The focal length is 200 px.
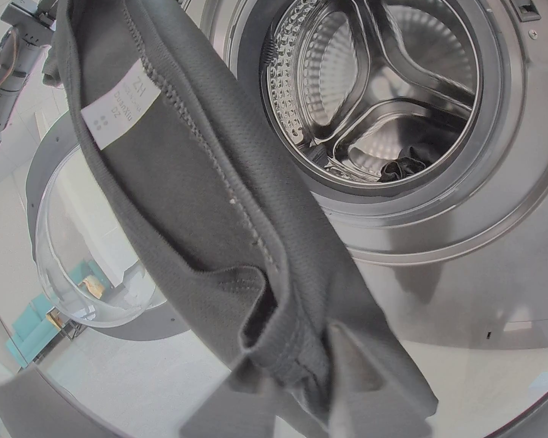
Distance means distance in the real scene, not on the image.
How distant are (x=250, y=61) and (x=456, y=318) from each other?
1.580ft

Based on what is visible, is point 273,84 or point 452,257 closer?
point 452,257

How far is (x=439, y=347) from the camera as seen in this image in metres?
0.24

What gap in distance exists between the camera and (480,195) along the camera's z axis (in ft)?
0.41

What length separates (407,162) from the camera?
261mm

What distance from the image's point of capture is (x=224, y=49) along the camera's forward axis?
22.3 centimetres

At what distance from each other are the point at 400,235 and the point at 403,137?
0.30m

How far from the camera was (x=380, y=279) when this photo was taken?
10.59 inches

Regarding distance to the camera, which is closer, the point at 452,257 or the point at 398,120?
the point at 452,257

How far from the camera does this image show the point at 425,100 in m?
0.29

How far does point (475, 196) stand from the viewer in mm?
129

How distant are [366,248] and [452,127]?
1.111 feet

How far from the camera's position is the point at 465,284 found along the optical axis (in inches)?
6.62

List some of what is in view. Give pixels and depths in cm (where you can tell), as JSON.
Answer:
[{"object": "cloth", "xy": [201, 189]}, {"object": "drum", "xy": [383, 68], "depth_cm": 30.6}]

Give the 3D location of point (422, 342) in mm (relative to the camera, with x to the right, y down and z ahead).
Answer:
(267, 234, 266)

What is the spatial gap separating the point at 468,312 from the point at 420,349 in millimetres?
148

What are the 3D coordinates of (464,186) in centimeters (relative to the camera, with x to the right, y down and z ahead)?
(17.4, -3.0, 13.0)

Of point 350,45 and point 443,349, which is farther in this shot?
point 350,45
